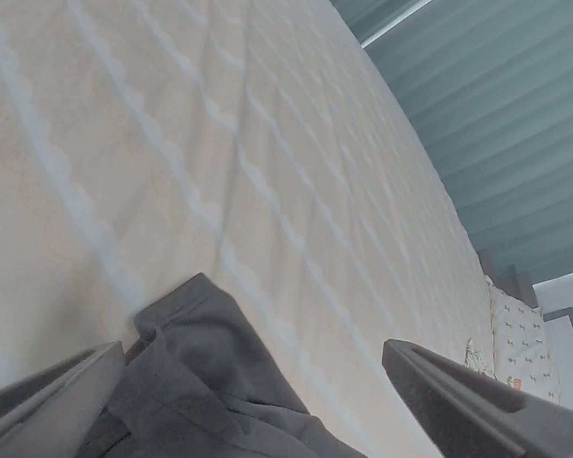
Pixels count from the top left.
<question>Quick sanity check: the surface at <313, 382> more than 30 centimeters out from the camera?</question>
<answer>No.</answer>
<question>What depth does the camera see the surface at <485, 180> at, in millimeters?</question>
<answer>About 1409 millimeters.</answer>
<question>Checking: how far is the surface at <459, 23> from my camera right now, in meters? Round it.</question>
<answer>About 1.06 meters.</answer>
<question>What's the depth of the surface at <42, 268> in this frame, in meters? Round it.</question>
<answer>About 0.11 meters.</answer>
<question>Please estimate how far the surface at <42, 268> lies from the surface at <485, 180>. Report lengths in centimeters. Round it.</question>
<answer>About 182 centimeters.</answer>
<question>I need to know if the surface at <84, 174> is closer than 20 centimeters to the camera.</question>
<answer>Yes.</answer>
